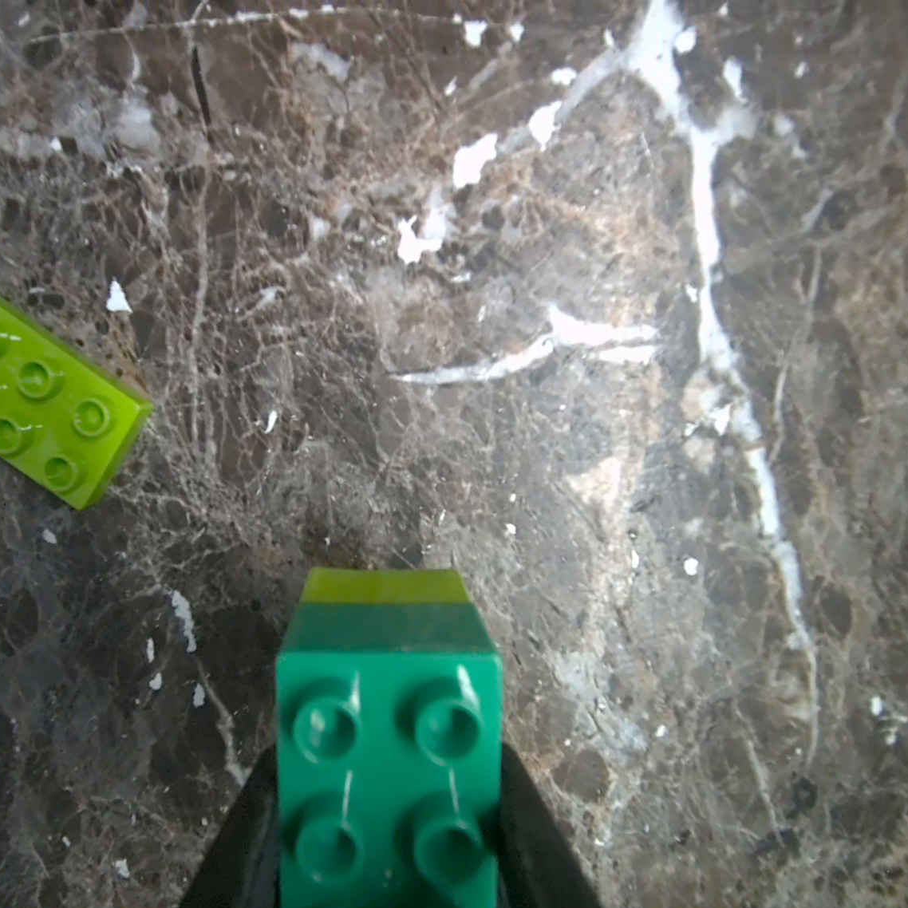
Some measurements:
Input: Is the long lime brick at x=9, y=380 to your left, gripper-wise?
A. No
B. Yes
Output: B
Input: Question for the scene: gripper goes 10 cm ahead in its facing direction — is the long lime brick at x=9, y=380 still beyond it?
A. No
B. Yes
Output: A
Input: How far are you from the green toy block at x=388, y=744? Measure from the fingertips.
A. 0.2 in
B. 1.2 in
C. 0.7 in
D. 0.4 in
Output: B
